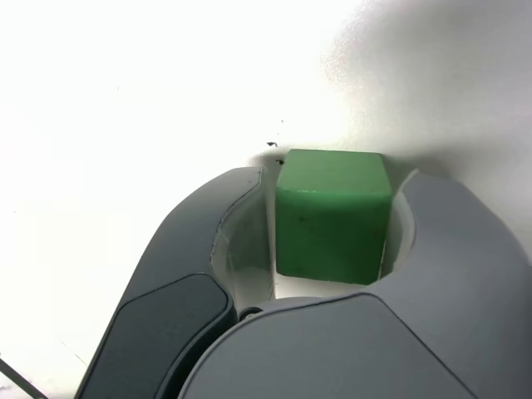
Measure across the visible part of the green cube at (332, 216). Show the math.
True size ≈ 5.3 cm
Edges: (329, 280), (337, 151)
Size in the image = √((337 − 329)² + (280 − 151)²) = 129 px
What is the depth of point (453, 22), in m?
0.11
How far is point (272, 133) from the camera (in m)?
0.14
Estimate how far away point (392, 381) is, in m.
0.05
